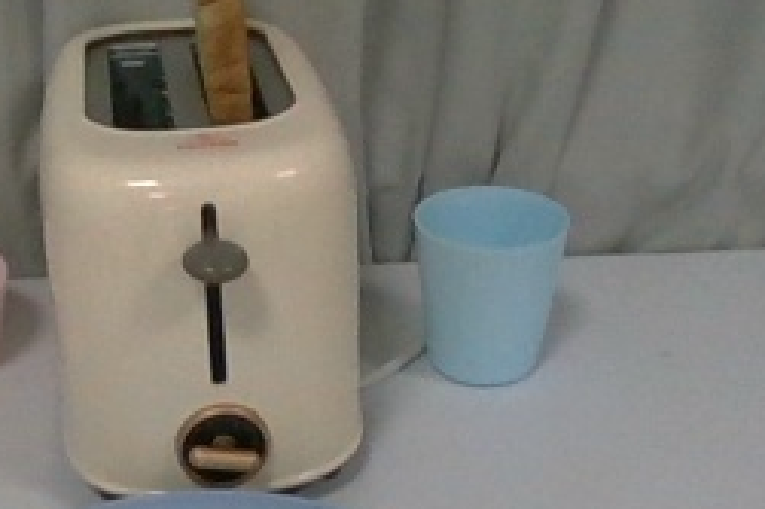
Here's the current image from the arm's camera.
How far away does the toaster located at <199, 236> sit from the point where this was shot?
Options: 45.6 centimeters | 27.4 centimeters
45.6 centimeters

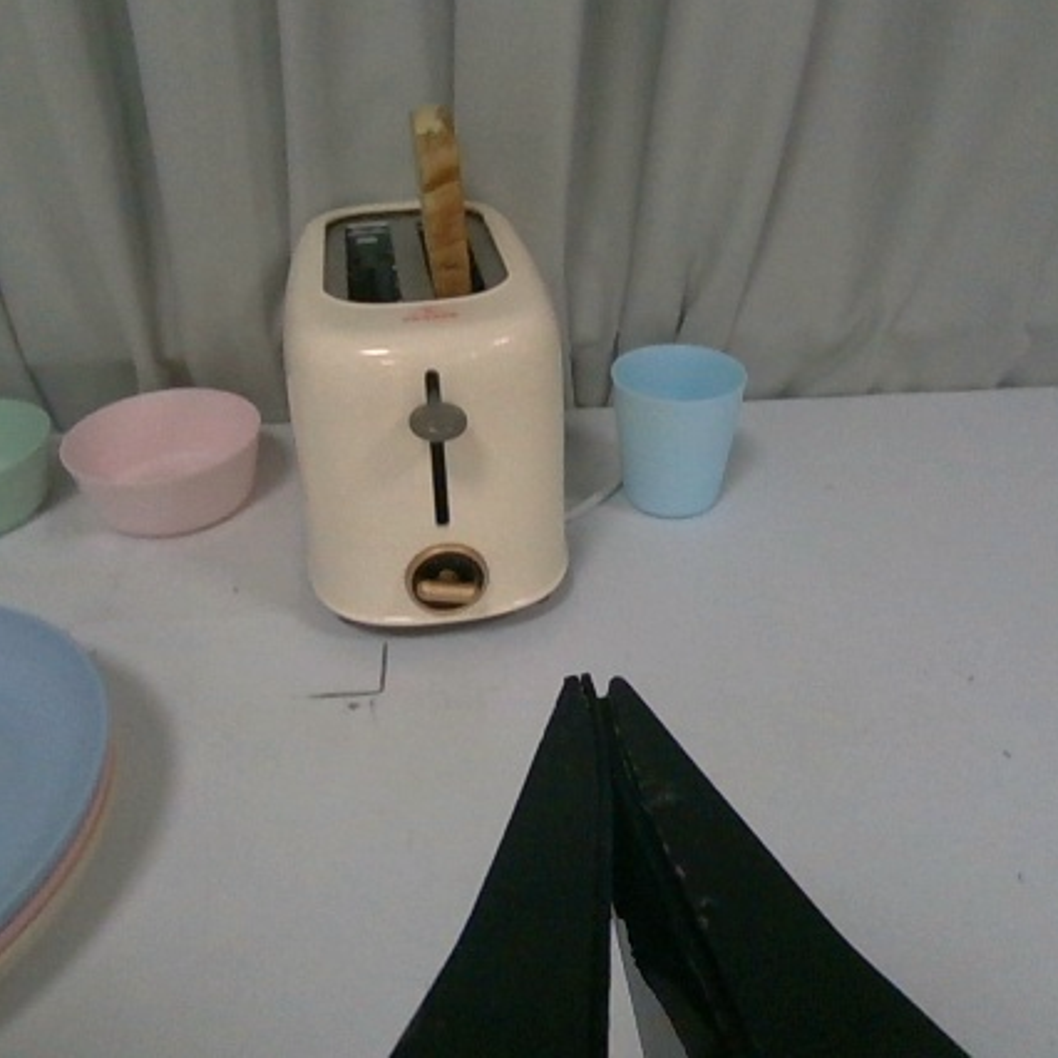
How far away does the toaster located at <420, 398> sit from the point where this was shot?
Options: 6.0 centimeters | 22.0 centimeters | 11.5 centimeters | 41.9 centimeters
41.9 centimeters

